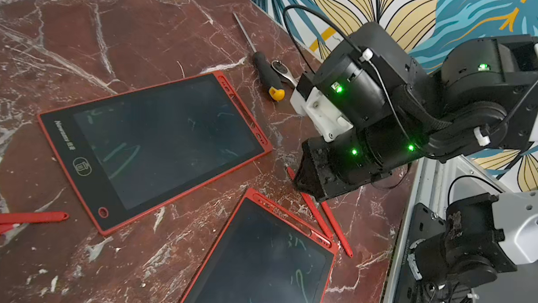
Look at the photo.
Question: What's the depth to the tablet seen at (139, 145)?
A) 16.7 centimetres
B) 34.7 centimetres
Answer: B) 34.7 centimetres

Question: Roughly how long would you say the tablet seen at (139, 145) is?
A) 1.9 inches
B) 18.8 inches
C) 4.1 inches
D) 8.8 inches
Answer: D) 8.8 inches

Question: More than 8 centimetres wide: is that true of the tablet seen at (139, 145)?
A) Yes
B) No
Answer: A) Yes

